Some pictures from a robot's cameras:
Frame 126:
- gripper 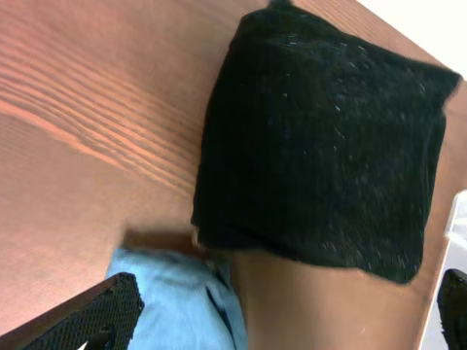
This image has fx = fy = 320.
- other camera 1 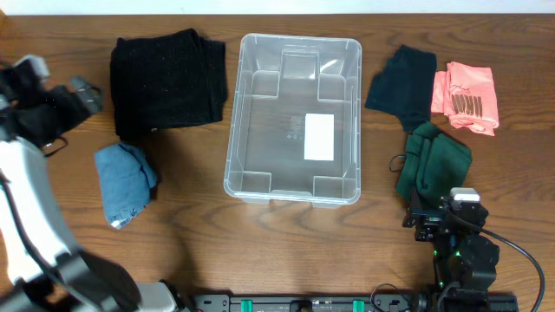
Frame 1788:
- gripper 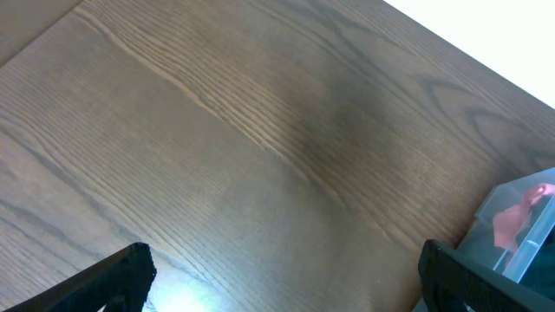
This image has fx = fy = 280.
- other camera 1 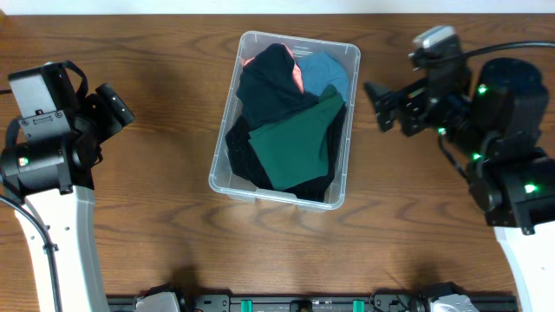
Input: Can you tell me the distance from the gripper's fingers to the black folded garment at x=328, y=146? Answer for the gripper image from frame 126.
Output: Close to 244 millimetres.
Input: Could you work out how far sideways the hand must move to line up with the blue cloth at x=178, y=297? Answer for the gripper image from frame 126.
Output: Roughly 77 millimetres left for the blue cloth at x=178, y=297.
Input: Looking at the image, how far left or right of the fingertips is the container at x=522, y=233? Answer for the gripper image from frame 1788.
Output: For the container at x=522, y=233: 245 millimetres right.
